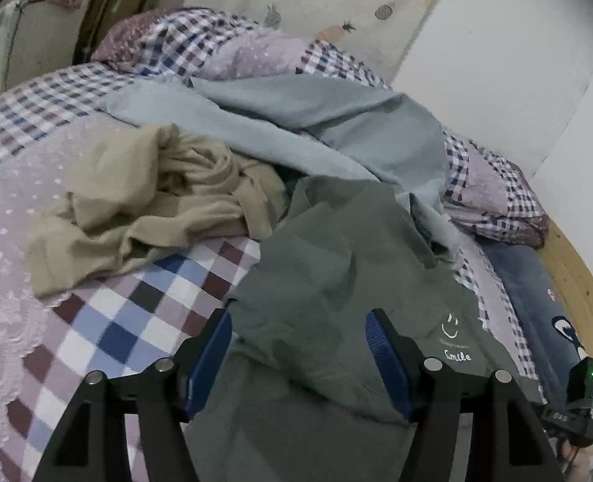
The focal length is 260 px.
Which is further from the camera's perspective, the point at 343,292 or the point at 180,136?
the point at 180,136

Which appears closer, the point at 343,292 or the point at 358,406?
the point at 358,406

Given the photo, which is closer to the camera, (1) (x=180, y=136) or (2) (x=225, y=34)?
(1) (x=180, y=136)

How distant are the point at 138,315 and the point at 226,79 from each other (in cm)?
60.1

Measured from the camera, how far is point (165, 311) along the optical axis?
0.563 ft

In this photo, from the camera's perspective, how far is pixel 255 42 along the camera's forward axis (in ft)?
1.73

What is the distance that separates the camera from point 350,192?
1.036 ft

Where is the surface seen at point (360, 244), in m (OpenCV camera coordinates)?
(0.072, 0.004, 0.287)

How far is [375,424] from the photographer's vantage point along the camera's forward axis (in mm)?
173

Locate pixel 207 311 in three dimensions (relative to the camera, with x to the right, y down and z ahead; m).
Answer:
(-0.073, 0.057, 0.196)

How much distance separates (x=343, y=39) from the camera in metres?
0.83

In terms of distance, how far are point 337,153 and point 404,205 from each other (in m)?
0.13

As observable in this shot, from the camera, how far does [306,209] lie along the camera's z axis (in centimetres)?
28.2

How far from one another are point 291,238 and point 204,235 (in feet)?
0.28

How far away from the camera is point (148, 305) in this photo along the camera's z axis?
16.7cm

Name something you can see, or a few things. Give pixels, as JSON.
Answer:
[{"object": "plain white wall", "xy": [510, 41]}, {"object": "wooden floor", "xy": [589, 292]}]

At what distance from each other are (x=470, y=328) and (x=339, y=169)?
0.36 meters

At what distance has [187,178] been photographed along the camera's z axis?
257 mm
